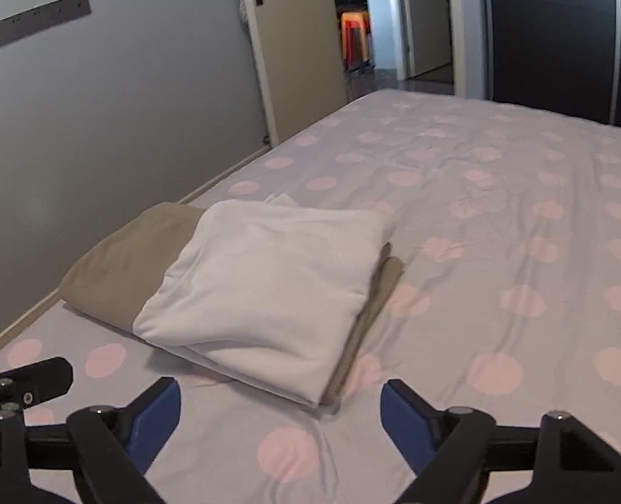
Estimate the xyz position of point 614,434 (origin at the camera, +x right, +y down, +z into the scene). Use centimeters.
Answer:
(37.1, 21.2, 41.5)

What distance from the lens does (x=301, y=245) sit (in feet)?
2.040

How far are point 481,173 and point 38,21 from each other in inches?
58.39

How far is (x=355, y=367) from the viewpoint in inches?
22.15

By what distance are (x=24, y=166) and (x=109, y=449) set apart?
1614 millimetres

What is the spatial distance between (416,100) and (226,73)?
968mm

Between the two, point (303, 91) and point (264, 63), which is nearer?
point (264, 63)

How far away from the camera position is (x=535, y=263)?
692 millimetres

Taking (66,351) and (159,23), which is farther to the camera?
(159,23)

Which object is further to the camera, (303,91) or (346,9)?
(346,9)

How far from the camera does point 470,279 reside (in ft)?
2.232

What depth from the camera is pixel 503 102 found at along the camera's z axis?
2.266 m

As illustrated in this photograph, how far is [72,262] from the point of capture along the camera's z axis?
158.7cm

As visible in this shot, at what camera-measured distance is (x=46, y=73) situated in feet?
4.228

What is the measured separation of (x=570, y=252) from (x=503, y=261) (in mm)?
144

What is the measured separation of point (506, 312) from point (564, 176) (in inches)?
20.75

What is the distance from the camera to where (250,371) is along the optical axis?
514 mm

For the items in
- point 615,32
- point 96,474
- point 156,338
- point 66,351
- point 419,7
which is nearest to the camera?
point 96,474

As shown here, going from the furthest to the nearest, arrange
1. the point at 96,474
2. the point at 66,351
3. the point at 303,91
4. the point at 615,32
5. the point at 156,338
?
1. the point at 303,91
2. the point at 615,32
3. the point at 66,351
4. the point at 156,338
5. the point at 96,474

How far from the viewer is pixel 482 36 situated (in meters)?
2.091

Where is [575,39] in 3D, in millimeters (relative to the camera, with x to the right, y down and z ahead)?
(1372, -1103, 1819)

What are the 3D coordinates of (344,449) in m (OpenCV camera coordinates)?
(0.041, 0.219, 0.465)

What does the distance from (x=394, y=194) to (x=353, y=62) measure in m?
3.217
